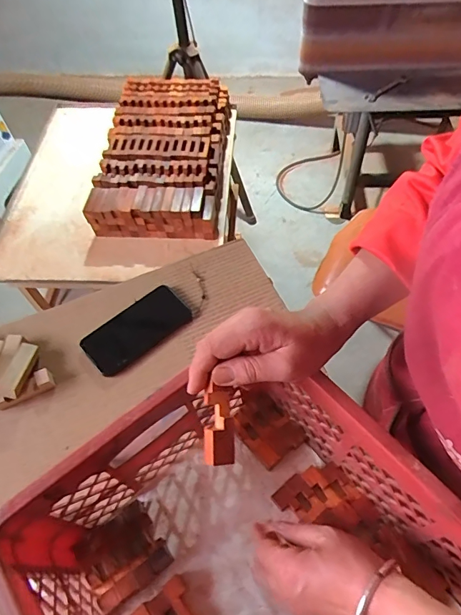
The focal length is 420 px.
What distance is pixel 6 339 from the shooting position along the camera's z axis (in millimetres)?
633

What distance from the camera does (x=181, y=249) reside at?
3.410 feet

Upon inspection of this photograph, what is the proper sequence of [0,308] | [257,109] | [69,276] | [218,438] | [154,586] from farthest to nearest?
[257,109] → [0,308] → [69,276] → [154,586] → [218,438]

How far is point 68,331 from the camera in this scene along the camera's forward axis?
2.173 feet

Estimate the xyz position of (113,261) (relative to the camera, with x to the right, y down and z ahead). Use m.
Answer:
(-0.276, -0.108, 1.019)

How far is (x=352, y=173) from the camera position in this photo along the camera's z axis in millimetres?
1603

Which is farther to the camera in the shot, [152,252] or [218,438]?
[152,252]

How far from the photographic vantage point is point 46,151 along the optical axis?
50.76 inches

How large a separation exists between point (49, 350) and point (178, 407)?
303mm

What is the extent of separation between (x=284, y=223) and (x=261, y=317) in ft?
5.192

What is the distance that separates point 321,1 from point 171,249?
2.740 ft

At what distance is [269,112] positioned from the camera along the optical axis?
7.406 ft

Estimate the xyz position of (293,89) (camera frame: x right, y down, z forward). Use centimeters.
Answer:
(34.7, -119.3, 235.3)

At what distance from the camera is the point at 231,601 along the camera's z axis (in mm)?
447

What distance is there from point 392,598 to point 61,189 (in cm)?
118.8

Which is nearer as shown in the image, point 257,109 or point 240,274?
point 240,274

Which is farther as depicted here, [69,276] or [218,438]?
[69,276]

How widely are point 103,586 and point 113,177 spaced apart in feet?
2.874

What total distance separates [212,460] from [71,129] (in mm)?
1284

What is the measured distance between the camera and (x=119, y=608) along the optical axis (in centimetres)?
44.5

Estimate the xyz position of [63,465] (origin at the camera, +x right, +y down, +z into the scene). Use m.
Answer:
(-0.147, 0.141, 0.377)

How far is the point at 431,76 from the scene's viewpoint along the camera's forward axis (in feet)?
4.179

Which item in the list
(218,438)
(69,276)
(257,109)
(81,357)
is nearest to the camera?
(218,438)
